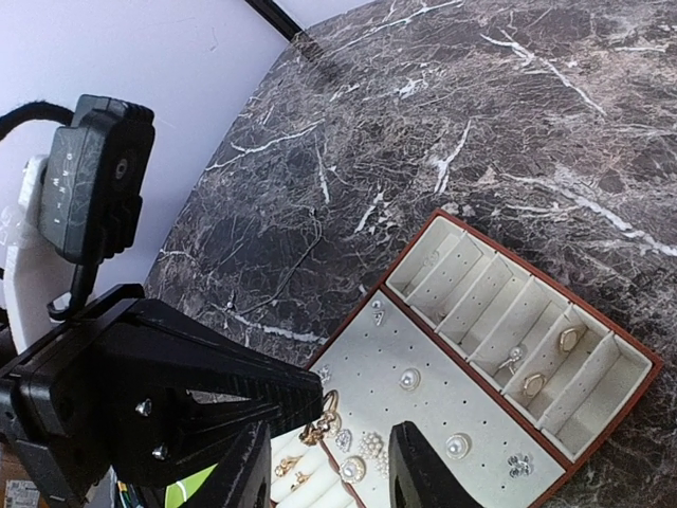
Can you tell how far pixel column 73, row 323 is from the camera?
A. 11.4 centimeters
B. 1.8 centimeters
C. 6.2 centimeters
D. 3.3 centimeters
A
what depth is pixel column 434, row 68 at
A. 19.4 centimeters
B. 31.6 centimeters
B
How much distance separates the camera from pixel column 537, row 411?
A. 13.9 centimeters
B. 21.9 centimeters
A
